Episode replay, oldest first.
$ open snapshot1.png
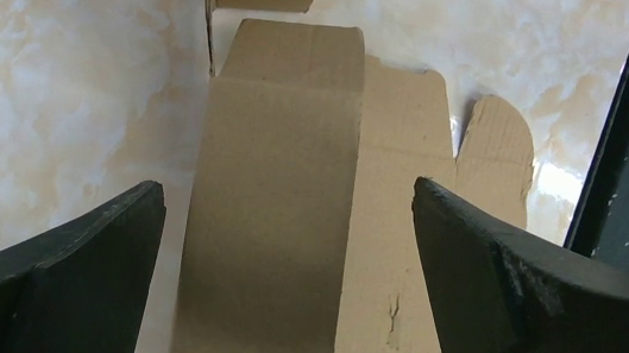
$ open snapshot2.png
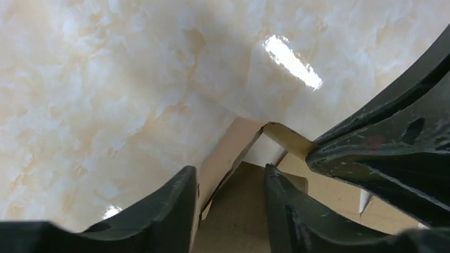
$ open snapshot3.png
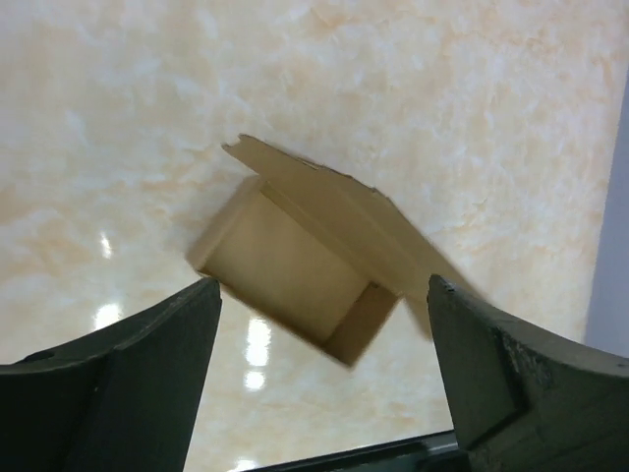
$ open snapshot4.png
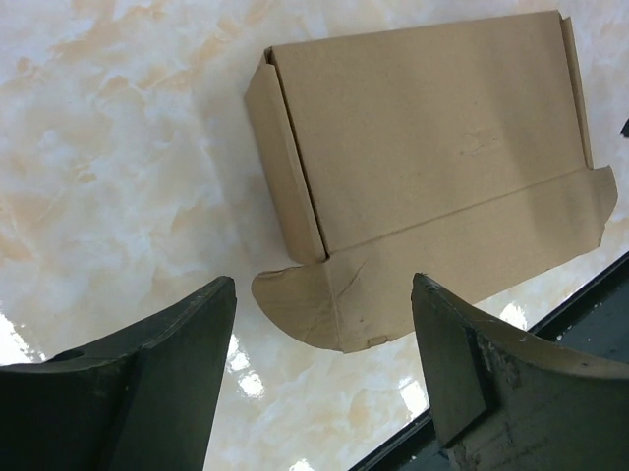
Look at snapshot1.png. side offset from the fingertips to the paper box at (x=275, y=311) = Left 0.1 inches.
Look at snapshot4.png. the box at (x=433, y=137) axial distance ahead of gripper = 2.9 inches.
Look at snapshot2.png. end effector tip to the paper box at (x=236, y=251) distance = 1.5 inches.
